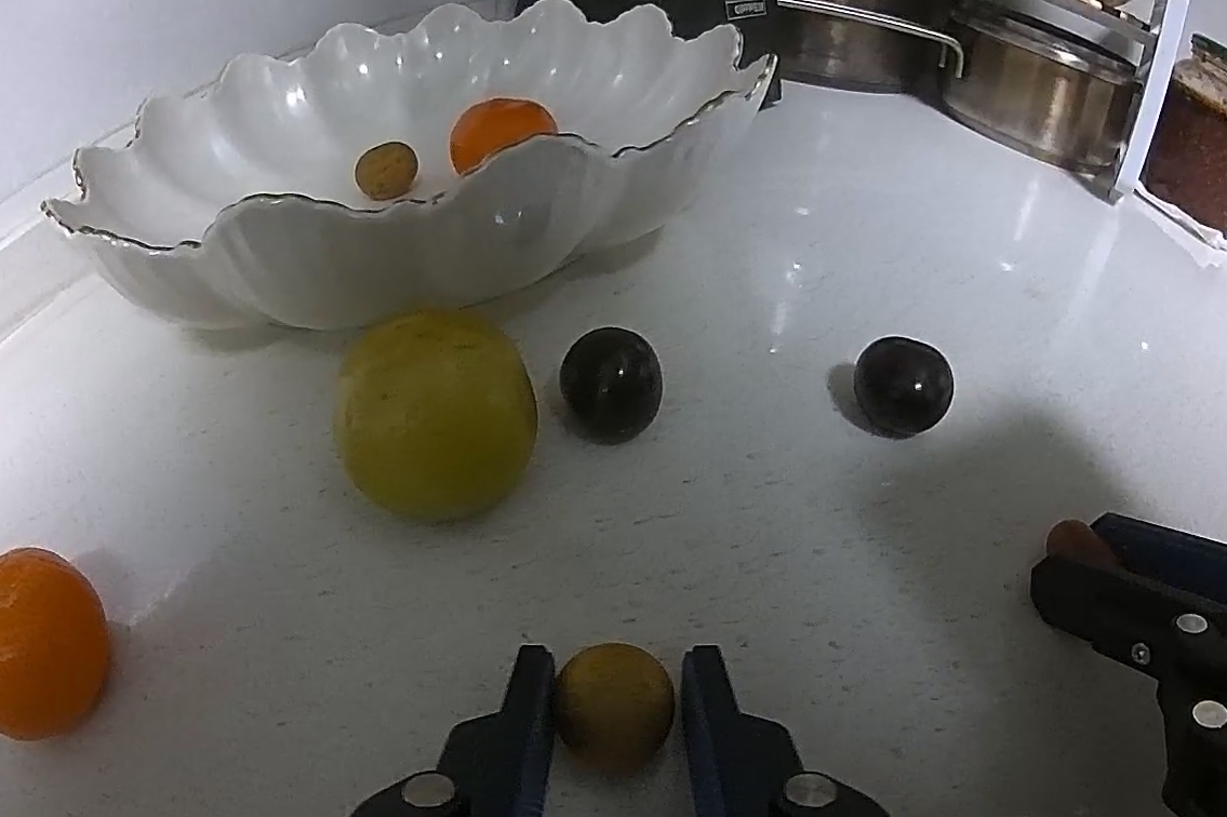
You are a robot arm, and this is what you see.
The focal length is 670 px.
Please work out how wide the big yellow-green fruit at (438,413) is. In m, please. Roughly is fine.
0.05 meters
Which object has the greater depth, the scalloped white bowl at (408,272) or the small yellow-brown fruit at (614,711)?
the scalloped white bowl
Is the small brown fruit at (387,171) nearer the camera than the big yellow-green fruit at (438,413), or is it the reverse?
the big yellow-green fruit
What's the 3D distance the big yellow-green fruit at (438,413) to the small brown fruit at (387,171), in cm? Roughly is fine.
17 centimeters
